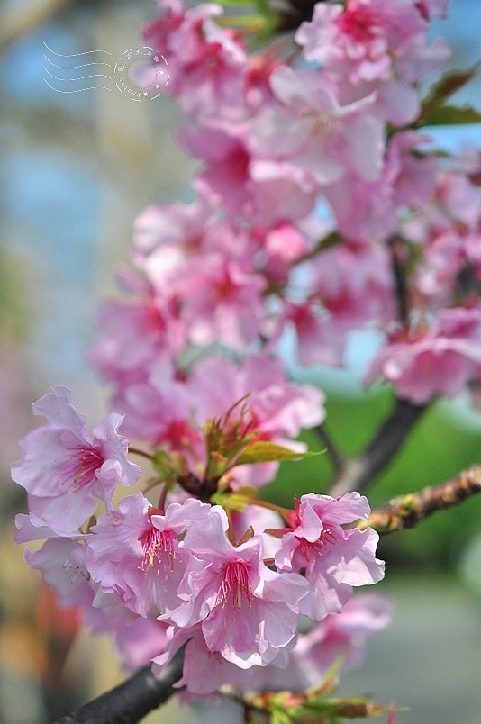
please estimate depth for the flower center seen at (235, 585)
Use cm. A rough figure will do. Approximately 26 cm.
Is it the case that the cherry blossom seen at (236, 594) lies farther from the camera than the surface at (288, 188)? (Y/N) N.
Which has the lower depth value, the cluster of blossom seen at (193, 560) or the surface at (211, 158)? The cluster of blossom seen at (193, 560).
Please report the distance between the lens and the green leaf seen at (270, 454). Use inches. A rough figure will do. Approximately 11 in.
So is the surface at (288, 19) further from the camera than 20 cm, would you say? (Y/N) Y.
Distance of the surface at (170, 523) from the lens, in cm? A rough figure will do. Approximately 26 cm.
